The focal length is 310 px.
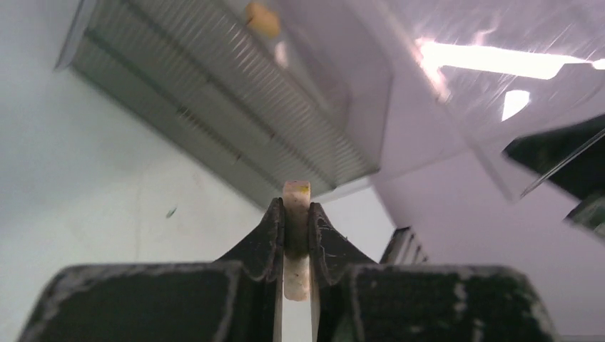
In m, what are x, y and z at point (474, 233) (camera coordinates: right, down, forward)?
(0.331, 0.119, 0.592)

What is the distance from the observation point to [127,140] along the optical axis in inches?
11.05

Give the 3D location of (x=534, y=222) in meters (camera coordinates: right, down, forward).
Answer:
(0.403, 0.089, 0.532)

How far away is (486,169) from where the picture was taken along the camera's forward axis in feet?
1.758

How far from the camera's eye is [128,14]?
21.1cm

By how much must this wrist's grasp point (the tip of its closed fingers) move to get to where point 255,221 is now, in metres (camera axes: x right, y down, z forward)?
(-0.055, 0.040, 0.207)

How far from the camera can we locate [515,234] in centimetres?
55.5

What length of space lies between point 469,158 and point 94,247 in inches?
21.90

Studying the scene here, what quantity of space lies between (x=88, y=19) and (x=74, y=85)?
0.070 m

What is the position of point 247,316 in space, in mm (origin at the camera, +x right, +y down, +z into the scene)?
(-7, 17, 35)

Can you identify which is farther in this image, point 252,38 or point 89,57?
point 89,57

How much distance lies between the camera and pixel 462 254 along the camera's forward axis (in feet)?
2.038

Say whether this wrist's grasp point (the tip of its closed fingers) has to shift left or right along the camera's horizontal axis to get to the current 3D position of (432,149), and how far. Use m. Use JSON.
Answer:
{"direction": "right", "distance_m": 0.238}

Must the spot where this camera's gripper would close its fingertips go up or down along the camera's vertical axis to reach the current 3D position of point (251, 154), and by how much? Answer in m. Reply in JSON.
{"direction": "up", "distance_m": 0.034}

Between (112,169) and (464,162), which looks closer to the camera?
(112,169)

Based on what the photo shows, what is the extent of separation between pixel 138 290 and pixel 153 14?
22.8 cm

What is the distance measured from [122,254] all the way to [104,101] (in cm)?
13.9

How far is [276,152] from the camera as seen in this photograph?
0.277 metres

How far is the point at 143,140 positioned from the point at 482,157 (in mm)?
524

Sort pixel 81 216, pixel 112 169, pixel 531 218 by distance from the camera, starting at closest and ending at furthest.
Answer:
pixel 81 216 < pixel 112 169 < pixel 531 218

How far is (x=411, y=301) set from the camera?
0.032 metres

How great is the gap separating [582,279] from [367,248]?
1.269 feet

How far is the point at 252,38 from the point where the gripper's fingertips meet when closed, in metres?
0.122

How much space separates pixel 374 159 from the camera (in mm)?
269

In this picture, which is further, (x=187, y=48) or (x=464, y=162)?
(x=464, y=162)

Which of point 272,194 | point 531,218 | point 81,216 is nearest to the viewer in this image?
point 81,216

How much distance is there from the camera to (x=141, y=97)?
0.266 meters
